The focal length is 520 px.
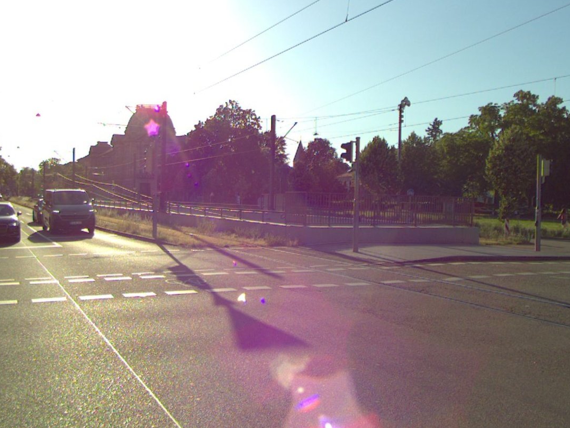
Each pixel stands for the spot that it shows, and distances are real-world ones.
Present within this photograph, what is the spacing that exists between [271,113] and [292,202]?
59.7ft

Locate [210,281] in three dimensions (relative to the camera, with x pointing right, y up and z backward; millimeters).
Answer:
(-1371, -1172, -9435)

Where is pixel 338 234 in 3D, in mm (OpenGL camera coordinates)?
(1816, -693, -18919)

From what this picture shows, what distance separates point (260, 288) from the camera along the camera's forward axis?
28.9 feet

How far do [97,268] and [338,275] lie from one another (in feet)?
16.6

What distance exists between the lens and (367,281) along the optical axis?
10.3 meters

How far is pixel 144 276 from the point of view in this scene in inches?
382

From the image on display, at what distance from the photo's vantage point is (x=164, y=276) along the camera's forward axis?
973 cm

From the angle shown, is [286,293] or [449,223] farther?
[449,223]

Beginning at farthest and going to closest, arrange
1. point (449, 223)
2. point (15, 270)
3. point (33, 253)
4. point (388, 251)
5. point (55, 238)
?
1. point (449, 223)
2. point (55, 238)
3. point (388, 251)
4. point (33, 253)
5. point (15, 270)

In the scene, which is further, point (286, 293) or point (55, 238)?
point (55, 238)

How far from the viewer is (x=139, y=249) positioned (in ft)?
48.3

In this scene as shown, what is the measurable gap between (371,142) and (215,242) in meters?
37.3

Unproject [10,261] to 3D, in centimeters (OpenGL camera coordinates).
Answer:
(-648, -109, -1154)

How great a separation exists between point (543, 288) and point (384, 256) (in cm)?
454

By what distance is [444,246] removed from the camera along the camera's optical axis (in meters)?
16.8

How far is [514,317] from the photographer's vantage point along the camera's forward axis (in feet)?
25.2

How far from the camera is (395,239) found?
1933cm

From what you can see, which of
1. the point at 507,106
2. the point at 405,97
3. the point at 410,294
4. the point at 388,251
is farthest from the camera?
the point at 507,106

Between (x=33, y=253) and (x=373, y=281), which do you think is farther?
(x=33, y=253)

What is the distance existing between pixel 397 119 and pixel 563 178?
87.5 ft

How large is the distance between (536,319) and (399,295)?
6.67 ft

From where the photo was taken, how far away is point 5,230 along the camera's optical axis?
17.4 metres
